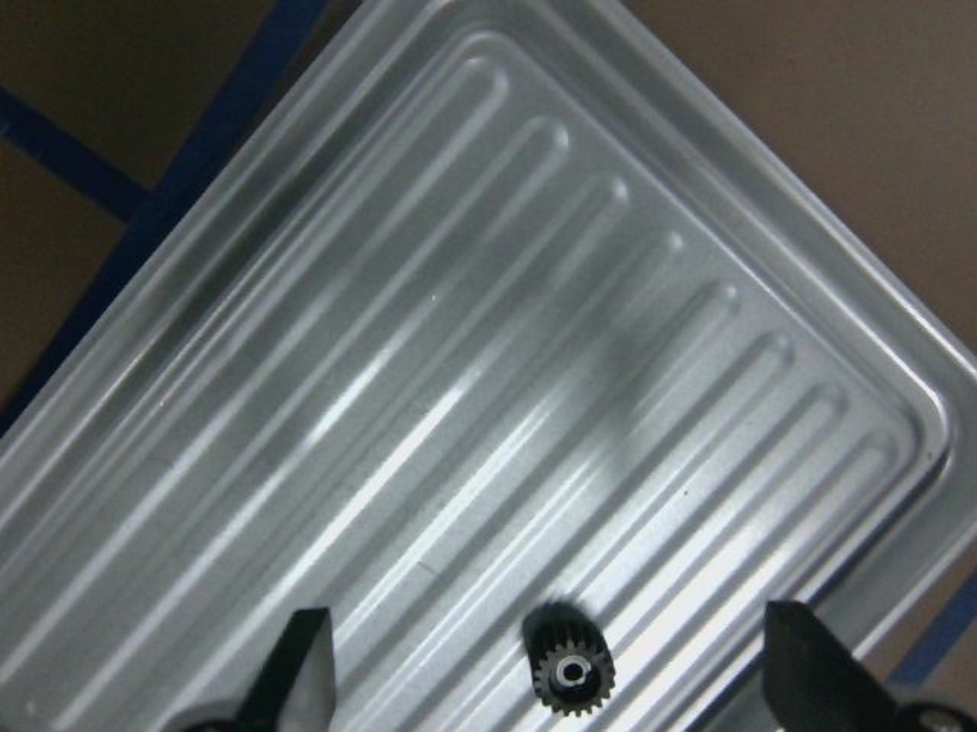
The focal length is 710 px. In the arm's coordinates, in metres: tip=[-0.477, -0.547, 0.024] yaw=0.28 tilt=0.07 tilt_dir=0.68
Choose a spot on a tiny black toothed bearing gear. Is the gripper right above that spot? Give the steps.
Tiny black toothed bearing gear: pixel (571, 662)
Spot straight below the gripper: (528, 571)
Gap right in the picture ≈ 0.010 m
Gap up in the picture ≈ -0.023 m
Picture right, in the arm's axes = (cos(yaw), sin(yaw)) = (cos(0.28), sin(0.28)) = (0.961, 0.276)
Picture up, in the arm's axes = (-sin(yaw), cos(yaw)) = (-0.276, 0.961)
Move = gap right × picture right + gap up × picture up = 0.010 × (0.961, 0.276) + (-0.023) × (-0.276, 0.961) = (0.016, -0.019) m
New position = tip + move = (-0.477, -0.547) + (0.016, -0.019) = (-0.461, -0.566) m
Distance to move = √(0.016² + (-0.019)²) = 0.025 m
Lined up (within 0.02 m)? 0.025 ≥ 0.02, so no
